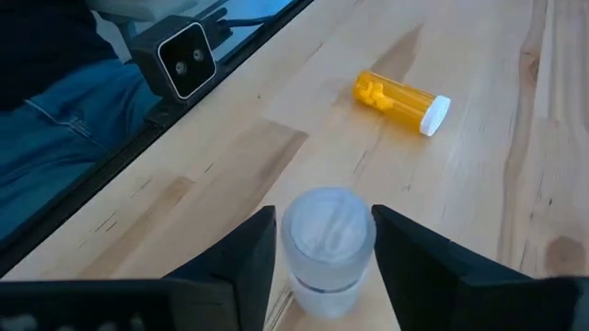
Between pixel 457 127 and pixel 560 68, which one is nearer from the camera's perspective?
pixel 457 127

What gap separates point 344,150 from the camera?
0.643ft

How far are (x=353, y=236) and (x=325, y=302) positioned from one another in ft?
0.12

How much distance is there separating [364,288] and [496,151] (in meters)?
0.13

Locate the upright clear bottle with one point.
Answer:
(328, 233)

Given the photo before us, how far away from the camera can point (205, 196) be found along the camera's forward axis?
0.18 meters

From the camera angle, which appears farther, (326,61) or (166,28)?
(326,61)

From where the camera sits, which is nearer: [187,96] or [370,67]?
[187,96]

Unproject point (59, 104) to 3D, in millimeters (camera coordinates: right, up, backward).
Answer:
(-368, 95, -451)

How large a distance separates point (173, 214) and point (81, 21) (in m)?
0.54

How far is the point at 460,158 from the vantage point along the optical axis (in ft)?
0.62

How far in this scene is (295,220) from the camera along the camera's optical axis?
0.336ft

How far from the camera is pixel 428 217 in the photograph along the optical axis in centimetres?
16.4

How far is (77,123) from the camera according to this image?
1.476 ft

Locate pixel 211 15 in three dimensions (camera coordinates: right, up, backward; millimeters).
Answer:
(-68, 115, -226)

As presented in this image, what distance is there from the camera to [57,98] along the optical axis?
1.488 ft

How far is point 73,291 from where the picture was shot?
1.38 inches
